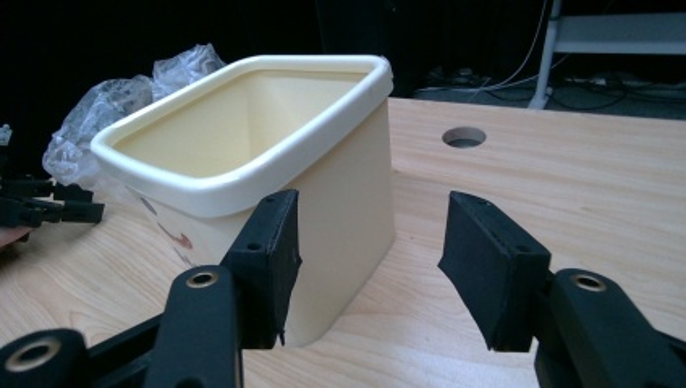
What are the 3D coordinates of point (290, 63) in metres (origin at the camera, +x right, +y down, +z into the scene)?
(-0.042, -0.105, 0.283)

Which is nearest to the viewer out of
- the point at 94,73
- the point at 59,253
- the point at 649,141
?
the point at 649,141

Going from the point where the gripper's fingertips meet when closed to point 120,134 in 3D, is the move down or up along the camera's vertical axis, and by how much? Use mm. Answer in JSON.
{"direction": "up", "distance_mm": 47}

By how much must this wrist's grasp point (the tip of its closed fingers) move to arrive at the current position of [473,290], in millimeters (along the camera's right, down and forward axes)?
(22, 16, -29)

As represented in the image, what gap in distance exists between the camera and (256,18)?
1451 mm

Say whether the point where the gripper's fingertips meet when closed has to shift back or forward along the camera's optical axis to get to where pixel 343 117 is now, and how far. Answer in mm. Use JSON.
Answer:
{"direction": "forward", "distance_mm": 77}

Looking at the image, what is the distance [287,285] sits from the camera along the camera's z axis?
0.09 meters

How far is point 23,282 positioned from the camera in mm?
359

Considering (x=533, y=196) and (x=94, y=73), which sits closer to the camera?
(x=533, y=196)

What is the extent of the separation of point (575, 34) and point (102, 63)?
5.899 ft

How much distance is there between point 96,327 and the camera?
0.970ft

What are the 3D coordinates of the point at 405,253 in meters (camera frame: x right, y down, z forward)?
(0.053, 0.050, 0.295)

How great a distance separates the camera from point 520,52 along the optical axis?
1.81 m

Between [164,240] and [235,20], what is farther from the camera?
[235,20]

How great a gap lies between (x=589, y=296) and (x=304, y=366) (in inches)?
8.36

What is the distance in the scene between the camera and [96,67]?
3.323ft

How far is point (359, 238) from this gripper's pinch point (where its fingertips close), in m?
0.14

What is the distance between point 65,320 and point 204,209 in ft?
0.85

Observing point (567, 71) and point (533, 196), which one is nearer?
point (533, 196)

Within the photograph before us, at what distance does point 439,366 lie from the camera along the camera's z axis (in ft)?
0.72

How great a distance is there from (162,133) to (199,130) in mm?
31

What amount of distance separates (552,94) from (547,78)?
172 millimetres

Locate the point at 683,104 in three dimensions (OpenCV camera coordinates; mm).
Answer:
(1454, -383, 1492)

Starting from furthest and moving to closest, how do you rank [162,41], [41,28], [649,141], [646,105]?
[646,105] → [162,41] → [41,28] → [649,141]

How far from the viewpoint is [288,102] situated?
306mm

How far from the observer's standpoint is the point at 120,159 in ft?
0.64

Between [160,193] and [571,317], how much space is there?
17.2 centimetres
